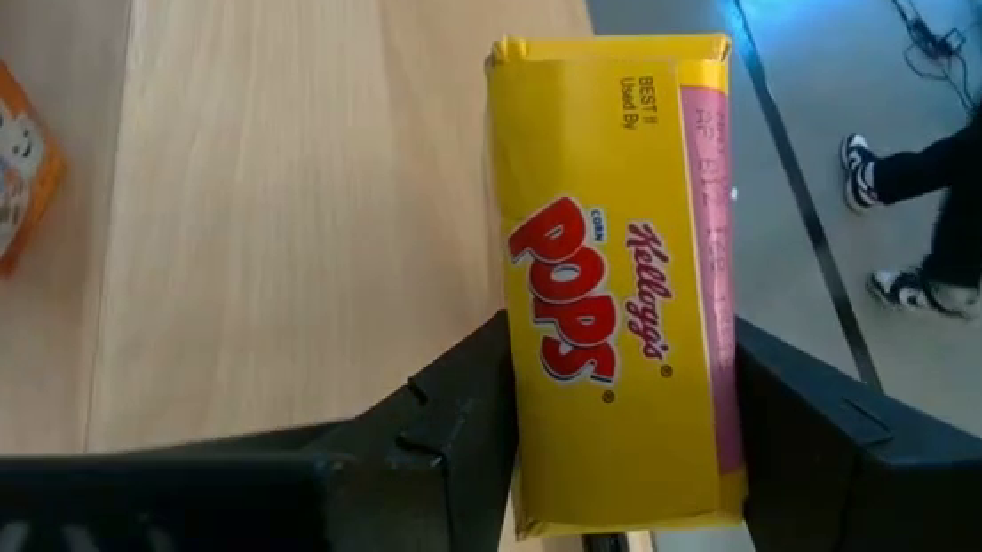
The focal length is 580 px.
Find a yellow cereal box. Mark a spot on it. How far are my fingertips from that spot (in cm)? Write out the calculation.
Where the fingertips would meet: at (623, 332), depth ~ 10.9 cm
Yellow cereal box: at (608, 102), depth ~ 8.2 cm
Ahead = object depth - fingertip depth = 8.2 - 10.9 = -2.7 cm
Right of the fingertips ~ -0.5 cm
Down from the fingertips ~ -3.7 cm
Distance = sqrt(ahead**2 + right**2 + down**2) = sqrt((-2.7)**2 + (-0.5)**2 + (-3.7)**2) = 4.6 cm
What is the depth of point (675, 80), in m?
0.08
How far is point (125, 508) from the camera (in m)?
0.04
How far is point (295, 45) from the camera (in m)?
0.23
